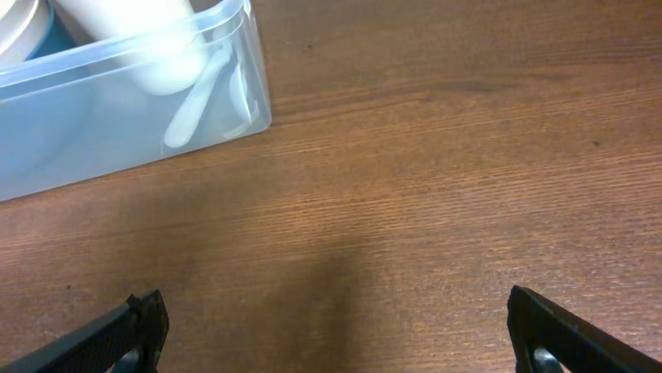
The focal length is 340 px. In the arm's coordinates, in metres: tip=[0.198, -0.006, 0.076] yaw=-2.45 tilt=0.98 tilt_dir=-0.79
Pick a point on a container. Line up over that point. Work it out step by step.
Container: pixel (88, 125)
Spot straight below the gripper: (350, 343)
Error right in the image ~ -0.150 m
Error up in the image ~ 0.111 m
Image right, in the arm's axes = (cos(yaw), sin(yaw)) = (cos(-2.45), sin(-2.45)) = (-0.770, -0.638)
Image up, in the arm's axes = (-sin(yaw), cos(yaw)) = (0.638, -0.770)
Move = error right * image right + error up * image up = -0.150 * (-0.770, -0.638) + 0.111 * (0.638, -0.770) = (0.186, 0.010) m
Target = tip + move = (0.198, -0.006) + (0.186, 0.010) = (0.384, 0.004) m
Length of the move = sqrt(0.186**2 + 0.010**2) = 0.186 m
Lined up before the move (within 0.02 m)? 0.186 >= 0.02, so no
